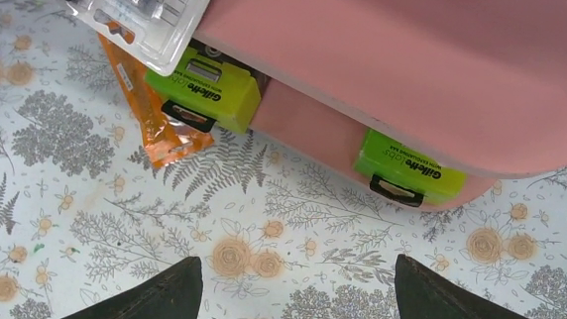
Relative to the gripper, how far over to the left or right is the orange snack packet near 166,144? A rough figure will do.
15 cm to the left

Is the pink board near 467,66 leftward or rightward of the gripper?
right

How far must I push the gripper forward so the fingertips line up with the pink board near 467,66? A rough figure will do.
15 cm

